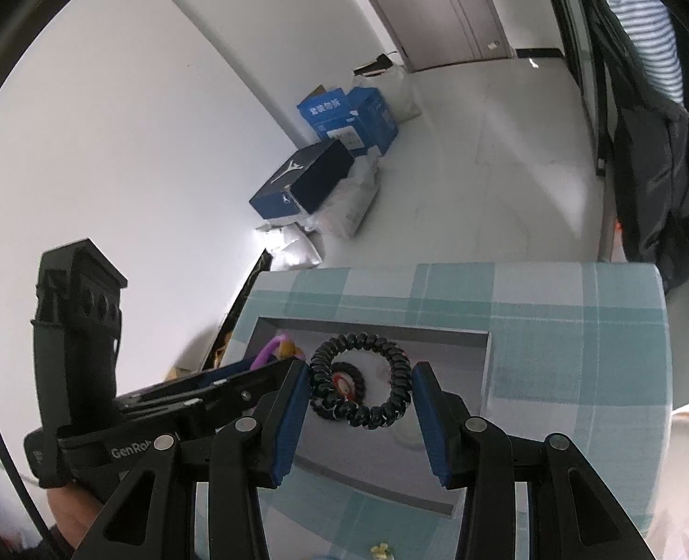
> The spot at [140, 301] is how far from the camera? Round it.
79 cm.
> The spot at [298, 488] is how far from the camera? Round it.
20 cm.
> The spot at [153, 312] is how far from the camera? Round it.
82 cm.
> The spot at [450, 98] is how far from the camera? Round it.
130 cm.
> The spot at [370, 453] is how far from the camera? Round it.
19 cm.
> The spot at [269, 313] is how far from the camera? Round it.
33 cm.
